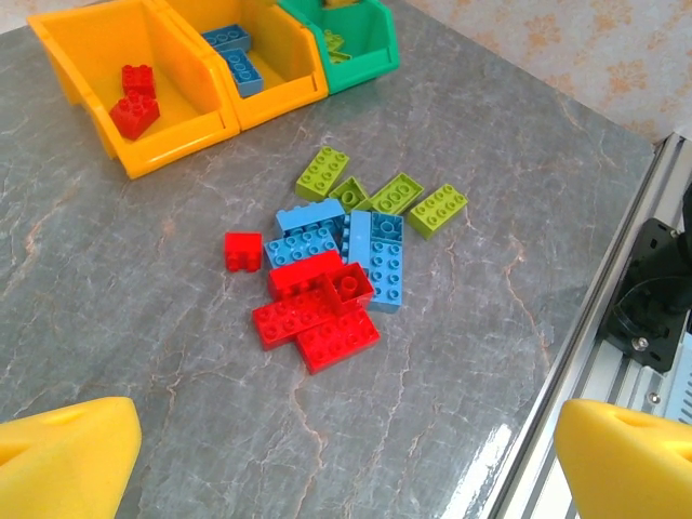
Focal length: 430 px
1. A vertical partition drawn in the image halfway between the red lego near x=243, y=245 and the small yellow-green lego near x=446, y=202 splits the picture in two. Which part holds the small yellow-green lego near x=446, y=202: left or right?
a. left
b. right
b. right
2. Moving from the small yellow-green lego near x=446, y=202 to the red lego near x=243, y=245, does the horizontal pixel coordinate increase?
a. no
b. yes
a. no
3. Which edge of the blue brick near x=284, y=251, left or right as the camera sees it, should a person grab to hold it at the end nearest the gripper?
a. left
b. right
b. right
